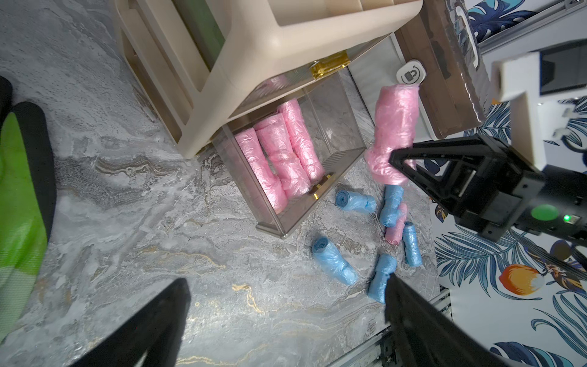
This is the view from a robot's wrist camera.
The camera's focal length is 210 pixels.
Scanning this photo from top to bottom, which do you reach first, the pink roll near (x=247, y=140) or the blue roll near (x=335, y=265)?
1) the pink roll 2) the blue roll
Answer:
1
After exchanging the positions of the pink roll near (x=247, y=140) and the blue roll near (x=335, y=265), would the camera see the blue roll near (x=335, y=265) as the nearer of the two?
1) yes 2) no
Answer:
1
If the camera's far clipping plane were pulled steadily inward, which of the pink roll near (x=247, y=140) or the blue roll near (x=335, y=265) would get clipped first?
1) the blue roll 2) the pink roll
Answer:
1
